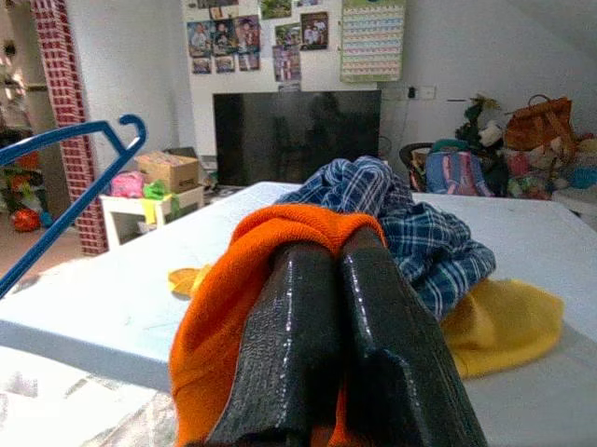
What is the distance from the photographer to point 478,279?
0.299 m

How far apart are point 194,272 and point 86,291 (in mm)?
138

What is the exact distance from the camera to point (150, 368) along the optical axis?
13.76 inches

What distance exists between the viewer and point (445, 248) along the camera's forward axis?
0.304m

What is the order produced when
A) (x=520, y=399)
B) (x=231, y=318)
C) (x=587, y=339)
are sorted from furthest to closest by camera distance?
(x=587, y=339) > (x=520, y=399) > (x=231, y=318)

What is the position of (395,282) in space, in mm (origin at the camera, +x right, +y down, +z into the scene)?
(18, 12, 69)

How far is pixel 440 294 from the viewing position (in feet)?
0.925

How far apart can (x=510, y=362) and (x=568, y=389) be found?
40 millimetres

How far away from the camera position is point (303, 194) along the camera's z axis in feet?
1.188

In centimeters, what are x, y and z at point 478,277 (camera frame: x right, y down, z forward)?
(14.3, 4.6, 29.8)

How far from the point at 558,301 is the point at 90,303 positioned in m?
0.487

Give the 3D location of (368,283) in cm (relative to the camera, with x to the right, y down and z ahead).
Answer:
(1.3, 1.2, 6.8)

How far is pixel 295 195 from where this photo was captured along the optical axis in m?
0.365

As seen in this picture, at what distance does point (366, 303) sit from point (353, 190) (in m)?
0.257

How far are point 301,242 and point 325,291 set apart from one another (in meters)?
0.017

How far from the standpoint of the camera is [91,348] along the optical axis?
1.214 feet

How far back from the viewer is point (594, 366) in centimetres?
31.2

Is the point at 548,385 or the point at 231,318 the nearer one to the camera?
the point at 231,318

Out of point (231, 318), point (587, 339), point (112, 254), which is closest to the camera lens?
point (231, 318)

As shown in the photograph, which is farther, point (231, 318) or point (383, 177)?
point (383, 177)

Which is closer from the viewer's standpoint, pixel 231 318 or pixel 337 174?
pixel 231 318

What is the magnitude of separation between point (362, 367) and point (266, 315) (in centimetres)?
1.8

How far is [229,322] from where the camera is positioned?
9.0 centimetres
